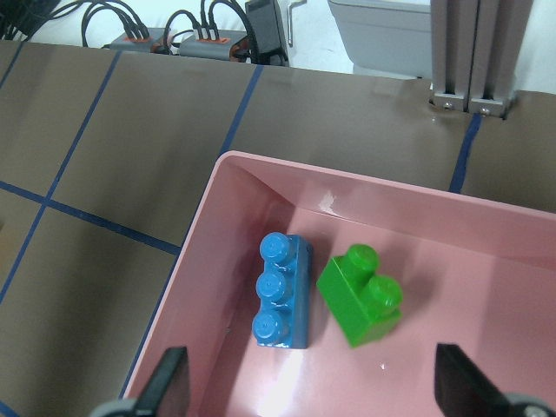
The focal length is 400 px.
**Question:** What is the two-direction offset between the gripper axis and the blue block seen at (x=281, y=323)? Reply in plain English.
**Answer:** Move 11 mm to the left and 50 mm down.

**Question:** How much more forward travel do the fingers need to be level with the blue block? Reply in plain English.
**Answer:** The blue block is 153 mm ahead.

